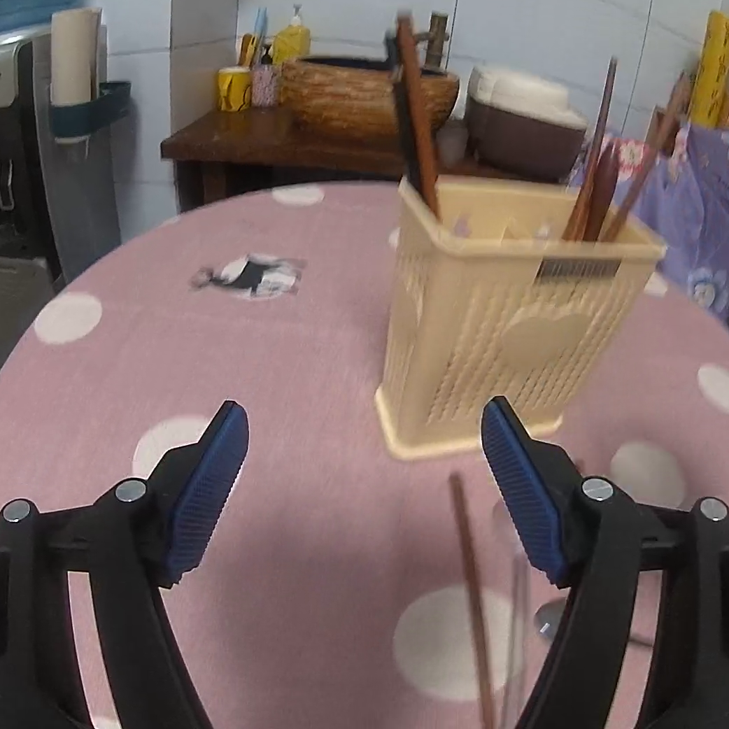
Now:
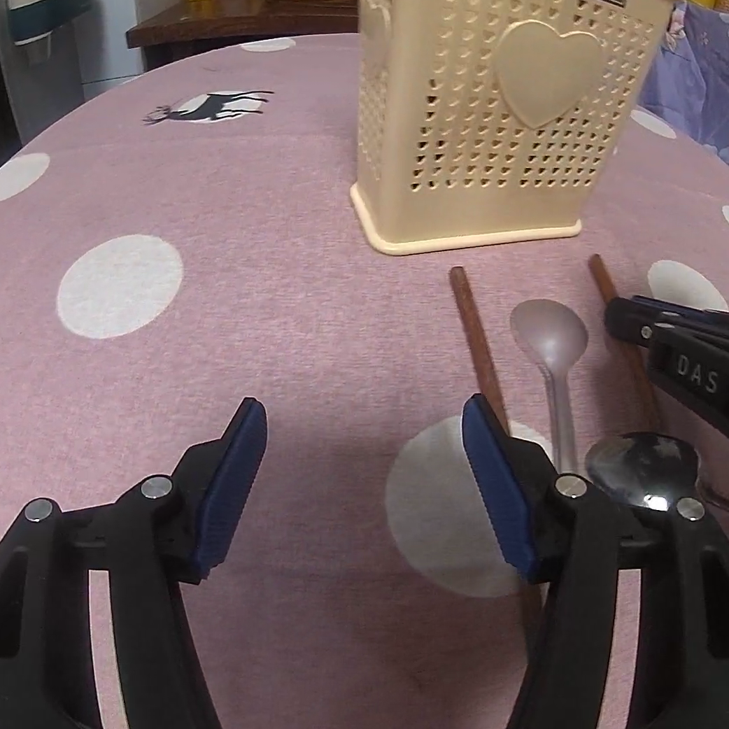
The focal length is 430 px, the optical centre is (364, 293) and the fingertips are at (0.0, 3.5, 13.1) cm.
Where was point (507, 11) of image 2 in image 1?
[515, 302]
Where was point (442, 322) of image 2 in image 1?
[441, 519]
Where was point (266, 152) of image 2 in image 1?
[302, 344]
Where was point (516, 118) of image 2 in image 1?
[513, 367]
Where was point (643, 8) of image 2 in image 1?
[629, 276]
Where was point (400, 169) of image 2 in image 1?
[418, 409]
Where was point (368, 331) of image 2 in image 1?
[385, 524]
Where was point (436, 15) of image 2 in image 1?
[459, 314]
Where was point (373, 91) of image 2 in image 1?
[402, 347]
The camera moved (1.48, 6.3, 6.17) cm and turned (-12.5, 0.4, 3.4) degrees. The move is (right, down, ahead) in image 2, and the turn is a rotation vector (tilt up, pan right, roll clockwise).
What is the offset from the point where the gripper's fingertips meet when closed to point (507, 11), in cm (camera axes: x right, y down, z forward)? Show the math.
Same point in image 1: (515, 302)
Lens distortion: too large to triangulate
Depth ≈ 12.4 cm
Right of the camera ≈ 5.1 cm
Down from the camera ≈ -10.1 cm
Offset = (right, down, depth) − fingertips = (5.1, -10.1, 12.4) − (0.0, 3.5, 13.1) = (5.1, -13.6, -0.7) cm
Would the fingertips close on that exact spot? no
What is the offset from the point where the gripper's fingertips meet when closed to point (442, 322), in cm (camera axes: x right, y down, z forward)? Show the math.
Same point in image 1: (441, 519)
Lens distortion: too large to triangulate
Depth ≈ 18.3 cm
Right of the camera = (x − centre x) × depth / focal length = (442 − 364) × 18.3 / 430 = 3.3 cm
Down from the camera = (y − centre y) × depth / focal length = (322 − 293) × 18.3 / 430 = 1.2 cm
Offset = (right, down, depth) − fingertips = (3.3, 1.2, 18.3) − (0.0, 3.5, 13.1) = (3.3, -2.3, 5.2) cm
Would the fingertips close on that exact spot? no
